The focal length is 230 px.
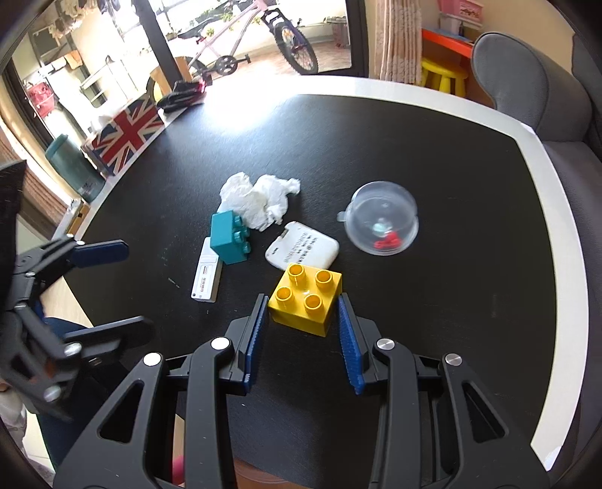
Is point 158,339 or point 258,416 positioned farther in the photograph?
point 158,339

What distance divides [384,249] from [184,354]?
0.179 metres

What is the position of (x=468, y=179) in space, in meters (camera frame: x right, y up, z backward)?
(0.177, 0.067, -0.190)

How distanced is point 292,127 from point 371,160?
11.8 centimetres

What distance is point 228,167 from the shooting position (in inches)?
10.03

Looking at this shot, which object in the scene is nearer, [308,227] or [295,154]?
[308,227]

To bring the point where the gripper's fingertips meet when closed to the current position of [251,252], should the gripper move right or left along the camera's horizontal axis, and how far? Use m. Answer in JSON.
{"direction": "left", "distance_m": 0.042}

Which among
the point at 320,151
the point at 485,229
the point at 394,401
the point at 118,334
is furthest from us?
the point at 320,151

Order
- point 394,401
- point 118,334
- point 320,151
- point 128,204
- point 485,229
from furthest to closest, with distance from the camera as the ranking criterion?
point 128,204 > point 320,151 > point 485,229 > point 118,334 > point 394,401

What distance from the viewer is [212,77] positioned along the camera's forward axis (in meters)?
1.165

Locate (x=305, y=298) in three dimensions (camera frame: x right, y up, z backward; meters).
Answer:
(0.002, -0.026, -0.110)

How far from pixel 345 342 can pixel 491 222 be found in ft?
0.607

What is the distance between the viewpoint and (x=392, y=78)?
36.88 inches

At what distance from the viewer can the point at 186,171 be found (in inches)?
10.74

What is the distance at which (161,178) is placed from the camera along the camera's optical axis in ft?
0.922

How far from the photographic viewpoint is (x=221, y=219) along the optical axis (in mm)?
174

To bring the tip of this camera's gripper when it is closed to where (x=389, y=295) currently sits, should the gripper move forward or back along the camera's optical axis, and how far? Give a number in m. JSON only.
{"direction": "forward", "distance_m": 0.024}

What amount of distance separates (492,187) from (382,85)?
26.1cm

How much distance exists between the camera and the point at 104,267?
0.220 m

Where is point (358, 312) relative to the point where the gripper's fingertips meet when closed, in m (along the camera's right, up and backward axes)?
(0.039, -0.011, -0.023)

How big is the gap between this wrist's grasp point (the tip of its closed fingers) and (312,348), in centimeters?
3.8

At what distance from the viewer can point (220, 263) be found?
0.184 m

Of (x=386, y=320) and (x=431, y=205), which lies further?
(x=431, y=205)

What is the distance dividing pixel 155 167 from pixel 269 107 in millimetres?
205

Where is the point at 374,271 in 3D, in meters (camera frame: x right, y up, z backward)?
(0.055, -0.020, -0.164)

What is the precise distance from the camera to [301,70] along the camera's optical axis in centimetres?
116.6

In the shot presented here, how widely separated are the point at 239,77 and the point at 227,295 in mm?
1592
